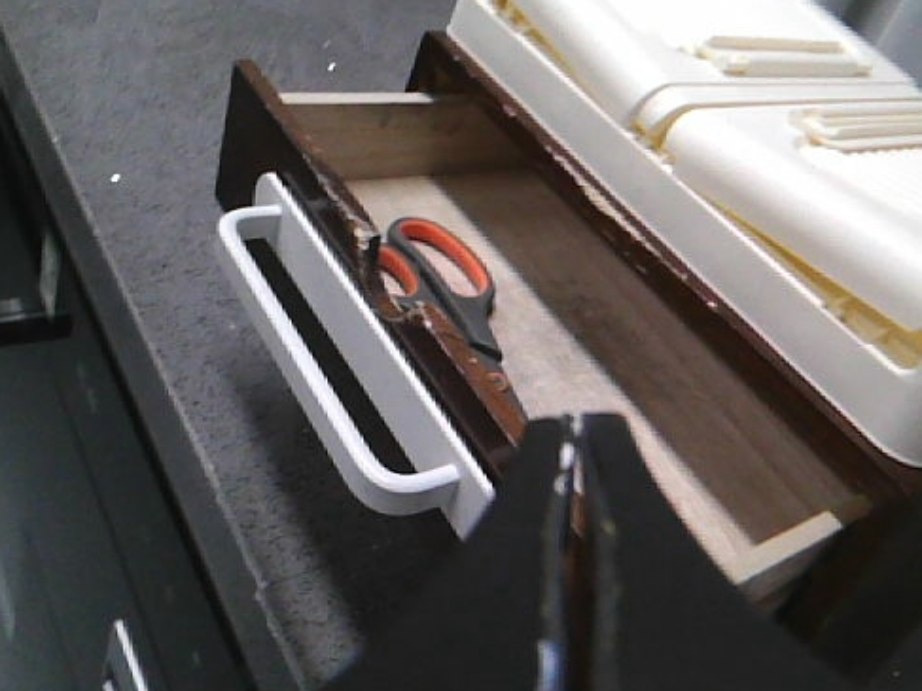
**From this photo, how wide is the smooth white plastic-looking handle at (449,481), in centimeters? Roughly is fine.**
It's about 4 centimeters across.

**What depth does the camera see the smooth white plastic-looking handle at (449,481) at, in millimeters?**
Its depth is about 313 millimeters.

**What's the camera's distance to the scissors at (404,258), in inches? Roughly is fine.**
That's 18 inches.

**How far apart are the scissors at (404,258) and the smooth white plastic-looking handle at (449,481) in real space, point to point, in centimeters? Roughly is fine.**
Looks like 17 centimeters.

